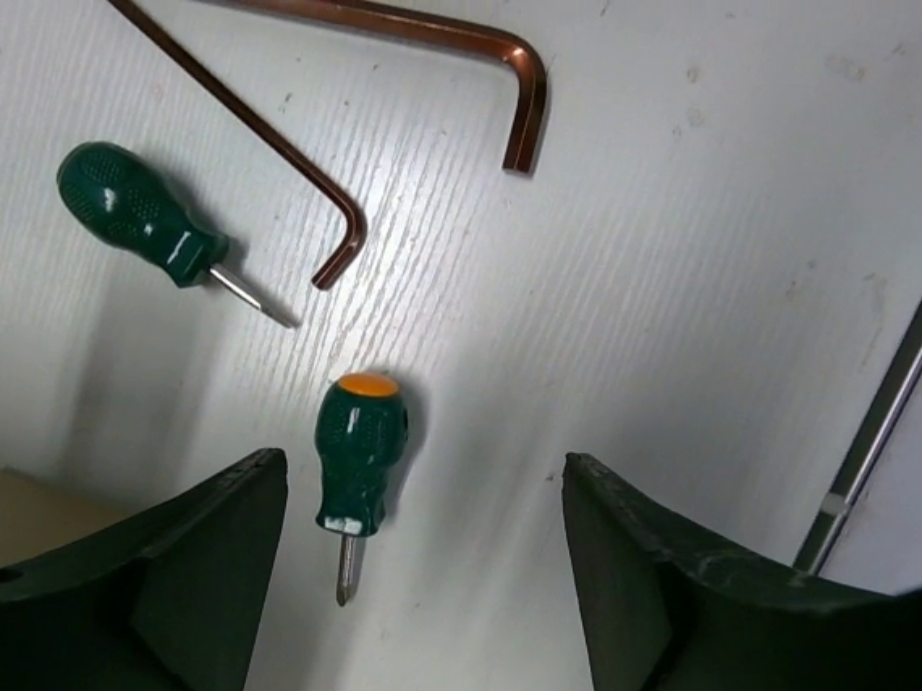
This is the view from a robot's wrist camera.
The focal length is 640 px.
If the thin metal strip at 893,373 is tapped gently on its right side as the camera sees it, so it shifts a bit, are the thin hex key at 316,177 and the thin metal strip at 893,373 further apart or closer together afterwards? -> Closer together.
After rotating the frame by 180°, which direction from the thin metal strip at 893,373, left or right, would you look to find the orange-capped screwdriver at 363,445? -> Right.
